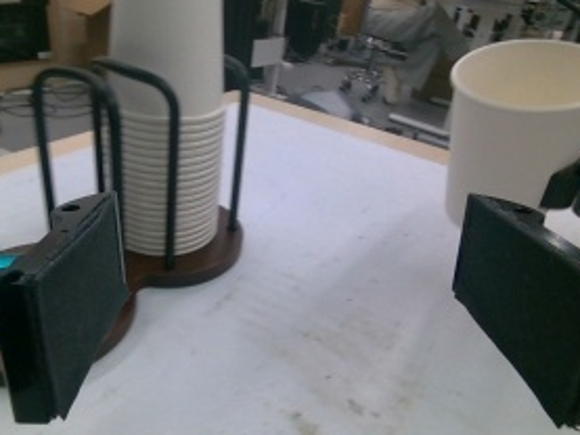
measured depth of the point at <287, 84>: 3236 millimetres
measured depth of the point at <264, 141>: 529 millimetres
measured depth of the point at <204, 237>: 306 millimetres
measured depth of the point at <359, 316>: 292 millimetres
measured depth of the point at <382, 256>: 357 millimetres
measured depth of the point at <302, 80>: 3358 millimetres
